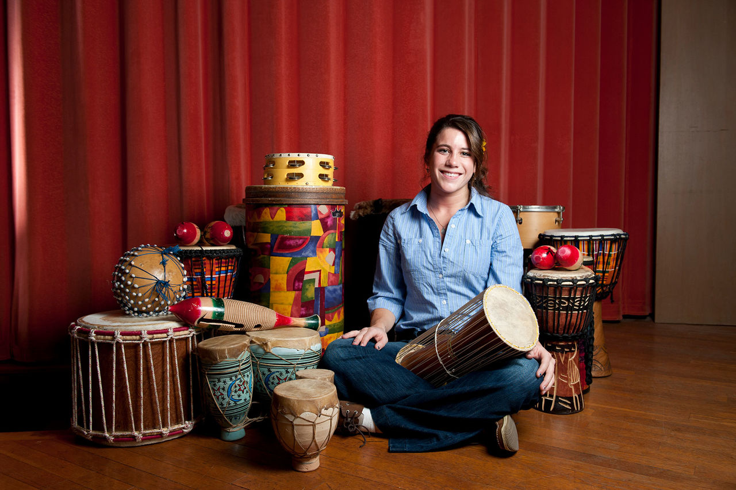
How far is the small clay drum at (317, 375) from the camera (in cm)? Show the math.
Endpoints: (295, 372), (334, 376)
True span: about 13.2 cm
Span in pixels = sqrt((334 - 295)^2 + (376 - 372)^2) = 39 px
Focal length: about 550 px
Depth = focal length * true span / span in pixels = 550 * 13.2 / 39 = 186.2 cm
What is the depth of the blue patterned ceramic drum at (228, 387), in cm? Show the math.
Endpoints: (223, 335), (239, 439)
True span: about 36.4 cm
Span in pixels = sqrt((239 - 223)^2 + (439 - 335)^2) = 105 px
Depth = focal length * true span / span in pixels = 550 * 36.4 / 105 = 190.7 cm
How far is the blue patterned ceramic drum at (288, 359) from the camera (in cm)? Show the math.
Endpoints: (268, 329), (268, 405)
True span: about 27.9 cm
Span in pixels = 405 - 329 = 76 px
Depth = focal length * true span / span in pixels = 550 * 27.9 / 76 = 201.9 cm
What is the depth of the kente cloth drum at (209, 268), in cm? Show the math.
Endpoints: (175, 254), (242, 254)
True span: about 29.2 cm
Span in pixels = 242 - 175 = 67 px
Depth = focal length * true span / span in pixels = 550 * 29.2 / 67 = 239.7 cm
